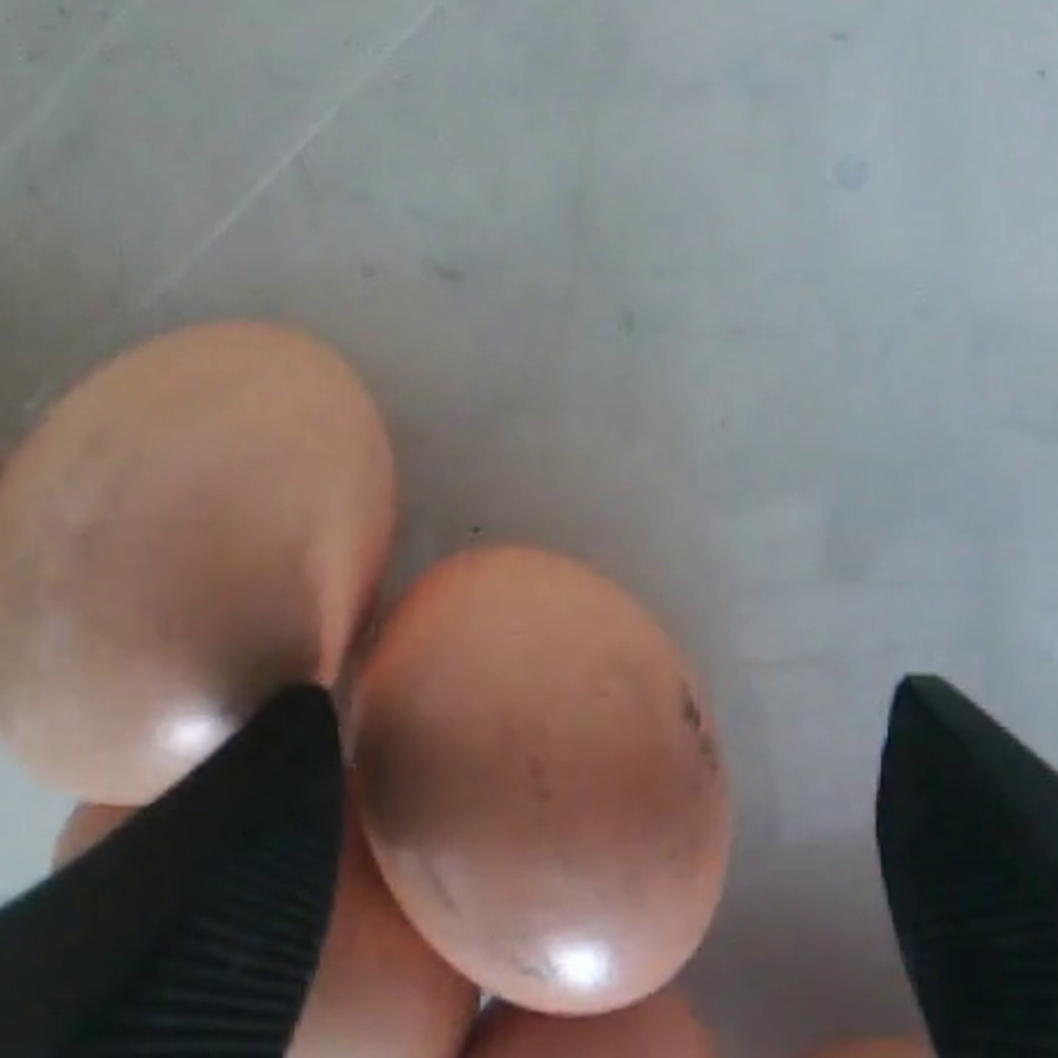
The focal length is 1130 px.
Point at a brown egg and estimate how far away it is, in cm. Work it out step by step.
Position in the image: (546, 806)
Opposite edges: (482, 548), (597, 1010)
Size in pixels = √((597 − 482)² + (1010 − 548)²) = 476 px
Actual size ≈ 5.2 cm
Distance = focal length × actual size / size in pixels = 1130 × 5.2 / 476 = 12.3 cm
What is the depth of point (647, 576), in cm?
15.9
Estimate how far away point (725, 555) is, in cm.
15.7
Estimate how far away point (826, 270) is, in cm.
14.4
